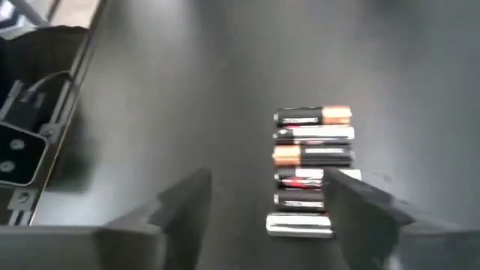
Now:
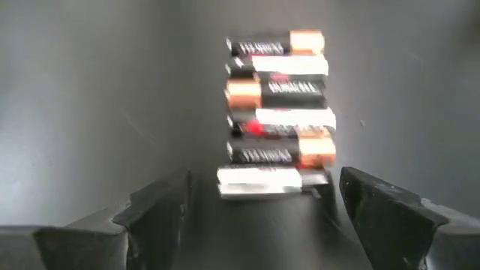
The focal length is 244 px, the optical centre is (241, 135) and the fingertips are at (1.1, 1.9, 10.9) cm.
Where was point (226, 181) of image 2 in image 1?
[272, 221]
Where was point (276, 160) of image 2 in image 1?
[312, 208]
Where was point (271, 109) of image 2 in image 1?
[307, 168]
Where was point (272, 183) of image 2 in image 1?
[307, 225]
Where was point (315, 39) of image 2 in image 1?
[343, 112]
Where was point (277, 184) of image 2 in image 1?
[311, 226]
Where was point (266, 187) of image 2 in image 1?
[303, 228]
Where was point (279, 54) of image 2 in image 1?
[314, 124]
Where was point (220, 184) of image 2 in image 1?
[268, 224]
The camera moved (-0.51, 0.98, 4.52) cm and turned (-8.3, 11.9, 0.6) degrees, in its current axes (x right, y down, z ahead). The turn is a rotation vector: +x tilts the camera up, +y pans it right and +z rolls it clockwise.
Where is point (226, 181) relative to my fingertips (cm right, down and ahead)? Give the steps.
Match in image 1: (272, 221)
Lens distortion: small
Without the rotation = (272, 221) rotated by (8.3, -11.9, -0.6) degrees = (221, 182)
Parallax in x = 221 − 226 = -5 px, too small to triangulate
Depth ≈ 11.4 cm
Right of the camera = (x − centre x) × depth / focal length = (226 − 241) × 11.4 / 244 = -0.7 cm
Down from the camera = (y − centre y) × depth / focal length = (181 − 135) × 11.4 / 244 = 2.1 cm
From the fingertips = (right, down, depth) − fingertips = (-0.7, 2.1, 11.4) − (1.1, 1.9, 10.9) = (-1.8, 0.2, 0.5) cm
Between the fingers? yes
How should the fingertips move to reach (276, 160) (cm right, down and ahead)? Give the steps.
Match in image 1: (312, 208)
Lens distortion: small
Without the rotation = (312, 208) rotated by (8.3, -11.9, -0.6) degrees = (259, 168)
Parallax in x = 259 − 276 = -17 px
Pixels from centre = 259 − 241 = 18 px
Depth = (focal length × move right − pixels from centre × move ahead) / parallax = (244 × (-0.51) − 18 × 4.52) / (-17) = (-124.44 − 81.36) / (-17) = -205.8 / (-17) = 12.1 cm
Right of the camera = (x − centre x) × depth / focal length = (276 − 241) × 12.1 / 244 = 1.7 cm
Down from the camera = (y − centre y) × depth / focal length = (160 − 135) × 12.1 / 244 = 1.2 cm
From the fingertips = (right, down, depth) − fingertips = (1.7, 1.2, 12.1) − (1.1, 1.9, 10.9) = (0.6, -0.7, 1.2) cm
Between the fingers? maybe
